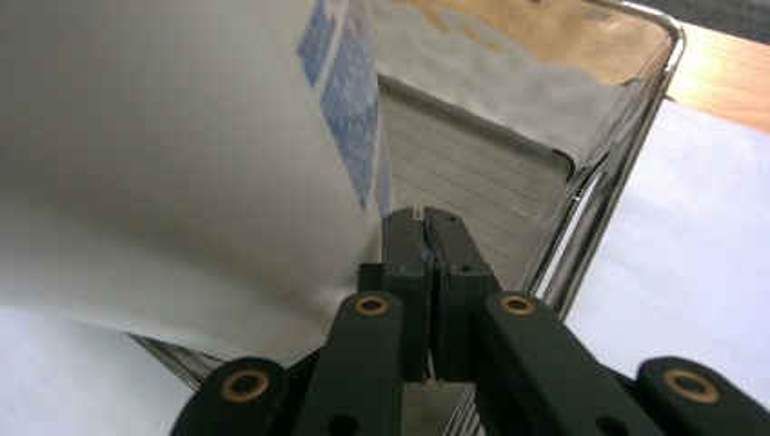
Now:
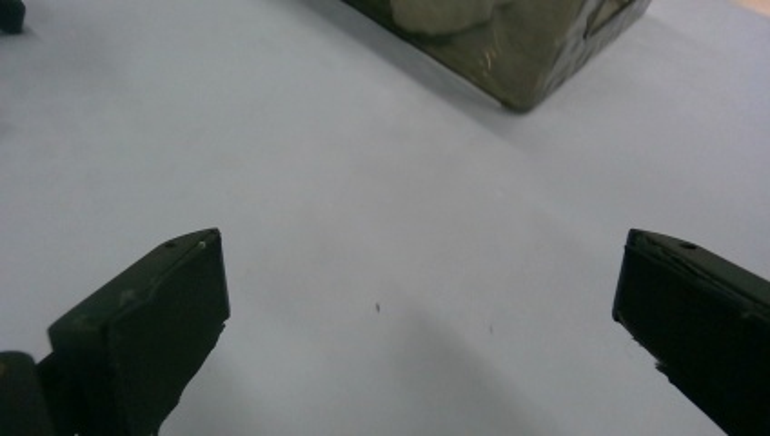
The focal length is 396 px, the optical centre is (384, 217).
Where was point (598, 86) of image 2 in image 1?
hidden
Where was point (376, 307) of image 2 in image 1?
out of view
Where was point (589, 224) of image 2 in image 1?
out of view
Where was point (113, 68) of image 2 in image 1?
out of view
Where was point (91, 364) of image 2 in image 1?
on the gripper
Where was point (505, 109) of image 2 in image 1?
out of view
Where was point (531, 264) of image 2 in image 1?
out of view
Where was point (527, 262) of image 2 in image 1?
out of view
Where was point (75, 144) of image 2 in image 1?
out of view
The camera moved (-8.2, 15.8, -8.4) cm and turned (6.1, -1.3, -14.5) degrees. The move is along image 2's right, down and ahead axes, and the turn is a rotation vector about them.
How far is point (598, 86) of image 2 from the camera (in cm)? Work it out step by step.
Match in image 1: hidden, so can't triangulate
Depth by eye ≈ 22.7 cm
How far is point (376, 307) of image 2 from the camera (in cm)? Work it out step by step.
Match in image 1: out of view, so can't triangulate
Depth by eye ≈ 15.8 cm
